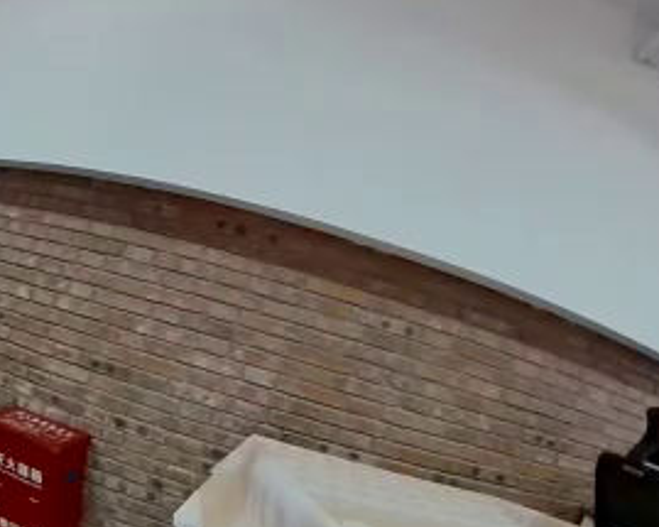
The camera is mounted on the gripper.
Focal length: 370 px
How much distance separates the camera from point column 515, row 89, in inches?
39

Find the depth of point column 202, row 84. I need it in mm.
1090

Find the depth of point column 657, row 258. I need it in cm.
85

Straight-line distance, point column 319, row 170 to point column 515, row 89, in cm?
59

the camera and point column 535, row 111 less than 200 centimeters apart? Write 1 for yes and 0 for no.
1

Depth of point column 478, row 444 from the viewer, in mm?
924

